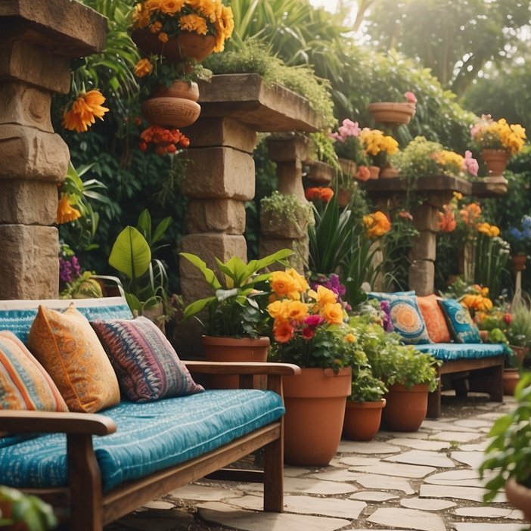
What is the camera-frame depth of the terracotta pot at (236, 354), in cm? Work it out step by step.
Edges: (204, 353), (268, 353)
Physical size across the line of sight ≈ 33.7 cm
Size in pixels = 268 - 204 = 64 px
Focal length ≈ 870 px
Distance = focal length · physical size / size in pixels = 870 · 33.7 / 64 = 458.1 cm
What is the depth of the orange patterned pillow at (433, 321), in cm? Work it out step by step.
Edges: (426, 295), (442, 343)
Physical size across the line of sight ≈ 39.5 cm
Size in pixels = √((442 - 426)² + (343 - 295)²) = 51 px
Distance = focal length · physical size / size in pixels = 870 · 39.5 / 51 = 673.8 cm
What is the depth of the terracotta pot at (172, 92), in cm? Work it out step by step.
Edges: (151, 94), (198, 99)
Physical size across the line of sight ≈ 24.6 cm
Size in pixels = √((198 - 151)² + (99 - 94)²) = 47 px
Distance = focal length · physical size / size in pixels = 870 · 24.6 / 47 = 455.4 cm
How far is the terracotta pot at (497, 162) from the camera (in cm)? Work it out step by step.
Edges: (480, 155), (510, 155)
Physical size across the line of sight ≈ 29.2 cm
Size in pixels = 510 - 480 = 30 px
Distance = focal length · physical size / size in pixels = 870 · 29.2 / 30 = 846.8 cm
